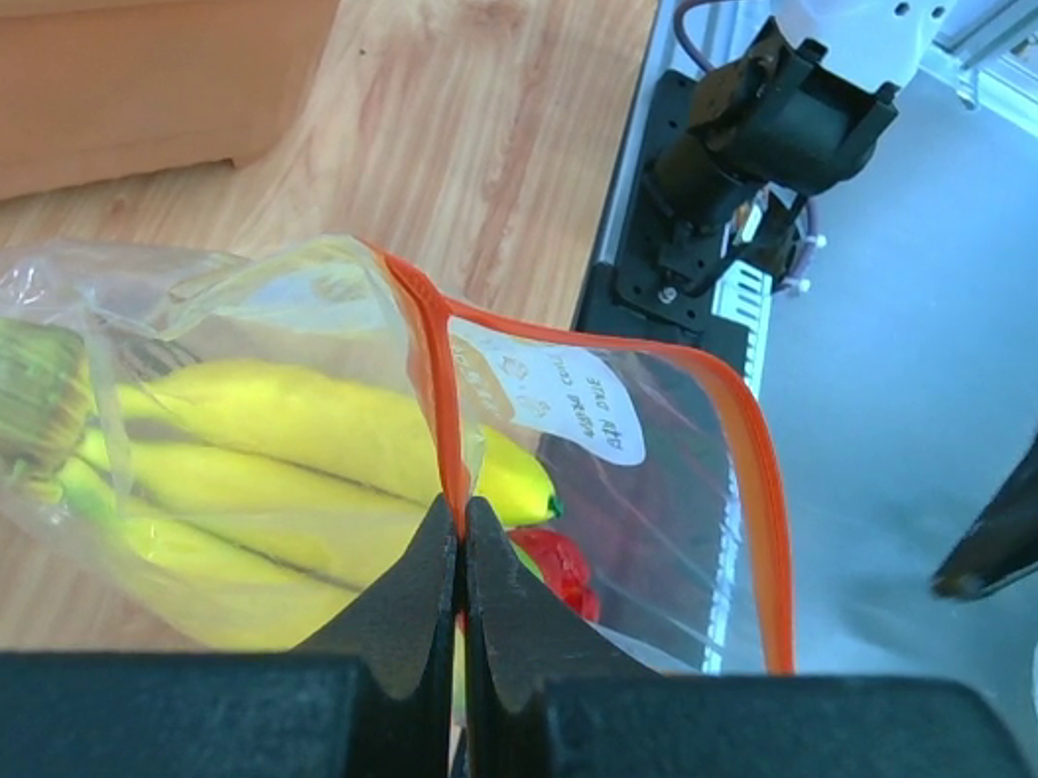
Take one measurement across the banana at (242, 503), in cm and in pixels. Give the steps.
Physical size ~ 3.0 cm
Opposite edges: (230, 541), (259, 455)
Apparent size = sqrt((259 - 230)**2 + (541 - 455)**2) = 91 px
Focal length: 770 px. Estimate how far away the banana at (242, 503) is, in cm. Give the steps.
Distance = focal length * physical size / apparent size = 770 * 3.0 / 91 = 25.4 cm
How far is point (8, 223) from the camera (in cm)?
38.0
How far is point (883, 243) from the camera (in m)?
0.585
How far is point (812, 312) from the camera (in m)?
0.540
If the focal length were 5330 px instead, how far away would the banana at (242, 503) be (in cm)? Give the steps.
Distance = focal length * physical size / apparent size = 5330 * 3.0 / 91 = 175.7 cm
